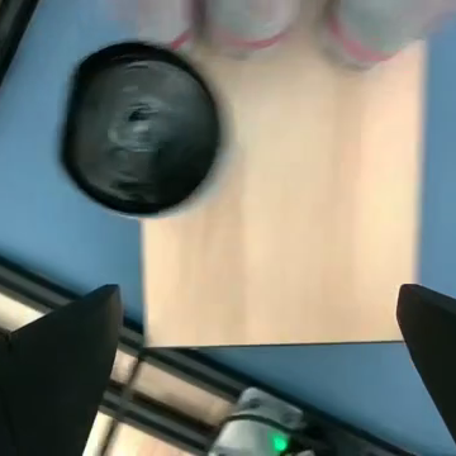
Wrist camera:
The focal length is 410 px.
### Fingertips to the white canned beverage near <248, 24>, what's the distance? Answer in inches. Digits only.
7

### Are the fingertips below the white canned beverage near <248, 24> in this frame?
yes

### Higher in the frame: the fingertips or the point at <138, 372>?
the fingertips

